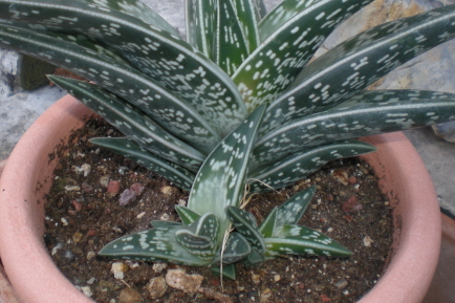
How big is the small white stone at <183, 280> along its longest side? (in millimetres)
21 mm
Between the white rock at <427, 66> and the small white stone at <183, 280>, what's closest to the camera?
the small white stone
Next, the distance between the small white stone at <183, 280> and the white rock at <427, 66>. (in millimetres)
324 mm
